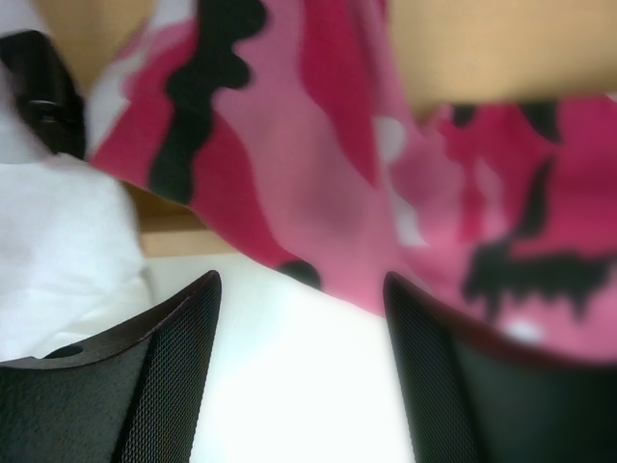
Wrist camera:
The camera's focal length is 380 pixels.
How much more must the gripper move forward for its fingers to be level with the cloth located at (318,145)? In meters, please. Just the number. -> 0.055
